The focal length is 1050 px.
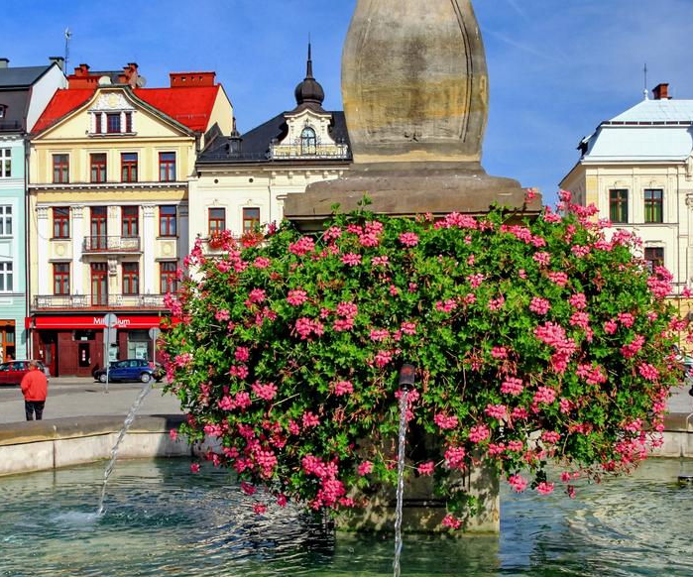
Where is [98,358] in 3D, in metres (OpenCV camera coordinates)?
(-12.98, 3.65, 55.48)

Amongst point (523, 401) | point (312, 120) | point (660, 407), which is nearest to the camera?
point (523, 401)

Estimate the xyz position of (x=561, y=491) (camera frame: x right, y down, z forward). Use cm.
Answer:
(204, 192, 994)

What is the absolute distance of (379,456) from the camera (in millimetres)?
6581

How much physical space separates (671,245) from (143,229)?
28.0 meters

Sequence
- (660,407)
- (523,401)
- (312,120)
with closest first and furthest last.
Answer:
1. (523,401)
2. (660,407)
3. (312,120)

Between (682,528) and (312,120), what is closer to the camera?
(682,528)

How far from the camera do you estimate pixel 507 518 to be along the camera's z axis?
867 centimetres

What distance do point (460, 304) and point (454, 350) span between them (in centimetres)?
29

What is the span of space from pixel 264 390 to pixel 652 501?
14.5ft

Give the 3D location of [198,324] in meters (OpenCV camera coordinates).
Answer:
(-1.02, 0.25, 7.29)

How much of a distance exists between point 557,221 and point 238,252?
7.44ft

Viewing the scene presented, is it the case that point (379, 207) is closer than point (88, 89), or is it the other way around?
point (379, 207)

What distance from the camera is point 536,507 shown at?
9141mm

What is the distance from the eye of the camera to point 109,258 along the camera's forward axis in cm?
5697

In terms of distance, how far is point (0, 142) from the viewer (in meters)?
58.1

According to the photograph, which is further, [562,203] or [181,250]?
[181,250]

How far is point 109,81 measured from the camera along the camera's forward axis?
58.5 metres

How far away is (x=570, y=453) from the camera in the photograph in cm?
687

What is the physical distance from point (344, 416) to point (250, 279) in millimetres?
1167

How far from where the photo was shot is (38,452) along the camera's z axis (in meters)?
11.4

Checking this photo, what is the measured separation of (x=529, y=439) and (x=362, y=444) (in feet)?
3.95

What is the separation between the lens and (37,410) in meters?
18.2
